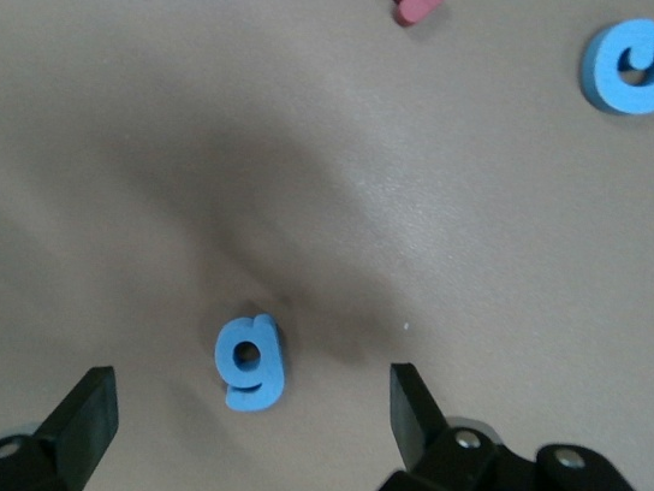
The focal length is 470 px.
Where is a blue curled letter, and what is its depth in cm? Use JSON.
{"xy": [634, 45], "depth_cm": 15.4}
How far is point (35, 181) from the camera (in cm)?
16.8
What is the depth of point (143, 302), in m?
0.174
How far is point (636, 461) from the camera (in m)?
0.178
